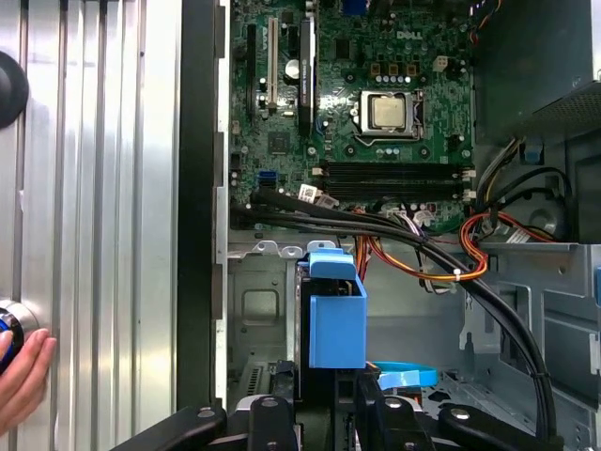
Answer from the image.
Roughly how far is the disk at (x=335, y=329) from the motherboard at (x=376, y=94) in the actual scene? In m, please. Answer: 0.305 meters
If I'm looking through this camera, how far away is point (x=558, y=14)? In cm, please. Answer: 26.8 centimeters
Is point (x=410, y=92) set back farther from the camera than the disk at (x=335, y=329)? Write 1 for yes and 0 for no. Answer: 1
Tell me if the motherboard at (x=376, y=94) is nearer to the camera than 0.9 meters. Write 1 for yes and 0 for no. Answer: 1
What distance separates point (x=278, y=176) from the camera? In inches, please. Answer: 14.4 inches
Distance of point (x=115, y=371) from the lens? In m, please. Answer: 0.374 meters
